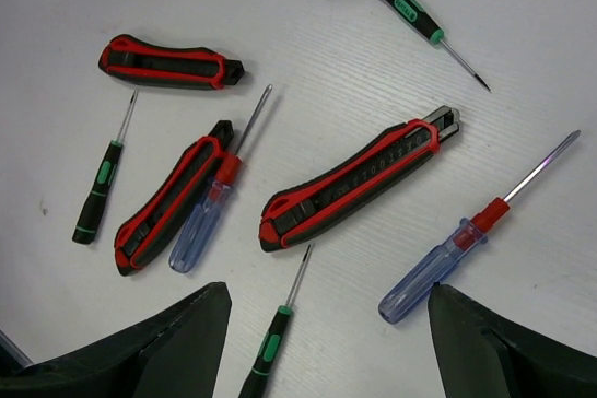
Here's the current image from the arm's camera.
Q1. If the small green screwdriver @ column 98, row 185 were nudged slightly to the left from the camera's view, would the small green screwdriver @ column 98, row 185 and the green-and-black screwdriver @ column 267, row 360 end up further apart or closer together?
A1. further apart

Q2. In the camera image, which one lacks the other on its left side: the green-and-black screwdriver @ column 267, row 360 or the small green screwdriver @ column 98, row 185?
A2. the small green screwdriver

